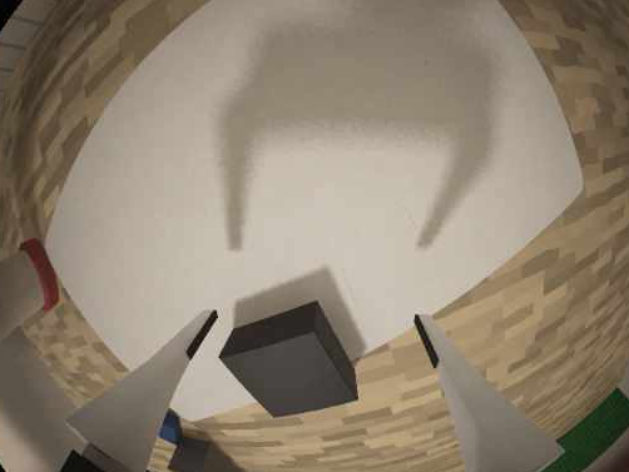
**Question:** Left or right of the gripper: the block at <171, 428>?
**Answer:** left

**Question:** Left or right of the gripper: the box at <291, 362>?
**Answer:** left

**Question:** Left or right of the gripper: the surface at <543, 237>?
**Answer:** right

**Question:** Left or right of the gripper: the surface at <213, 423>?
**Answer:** left

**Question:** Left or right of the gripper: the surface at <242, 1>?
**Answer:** left

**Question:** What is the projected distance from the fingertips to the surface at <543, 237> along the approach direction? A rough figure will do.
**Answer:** 4 centimeters

